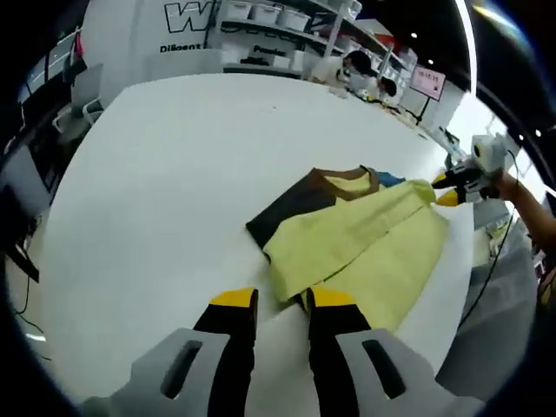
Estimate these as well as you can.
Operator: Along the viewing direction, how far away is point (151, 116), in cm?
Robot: approx. 28.7 centimeters
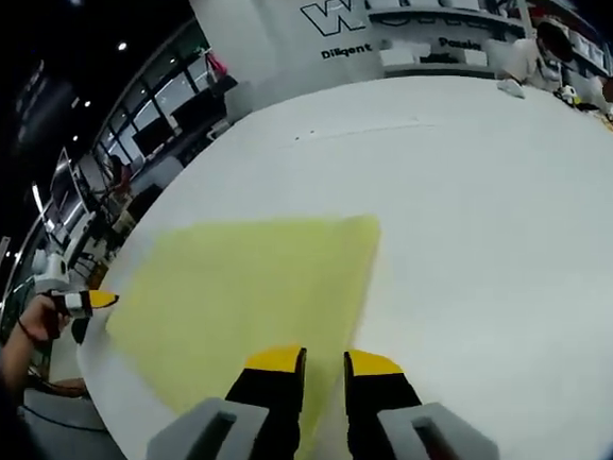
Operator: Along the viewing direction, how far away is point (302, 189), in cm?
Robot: approx. 28.0 centimeters
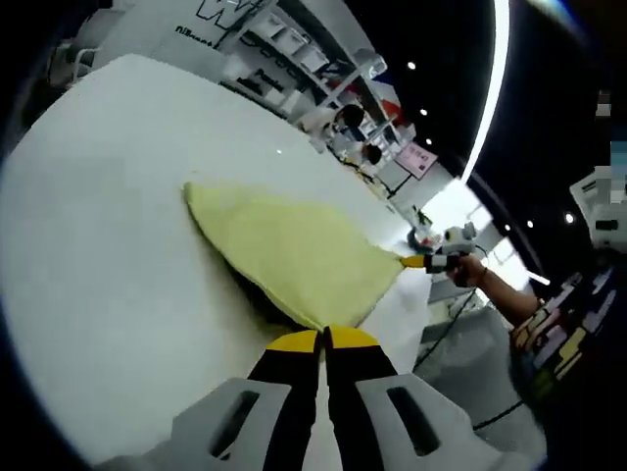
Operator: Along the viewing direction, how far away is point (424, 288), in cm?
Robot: approx. 62.3 centimeters
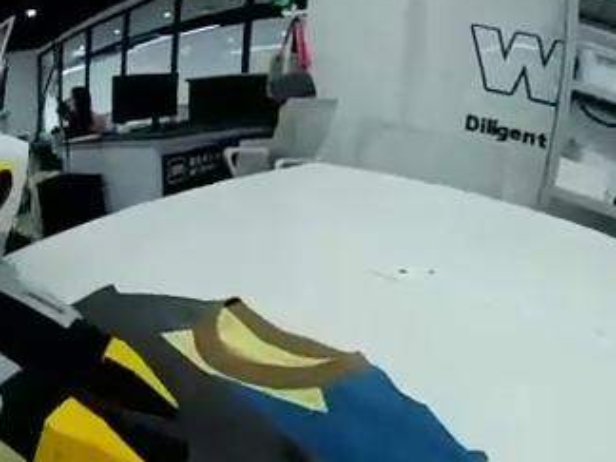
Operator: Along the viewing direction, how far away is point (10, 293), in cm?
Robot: approx. 15.5 centimeters
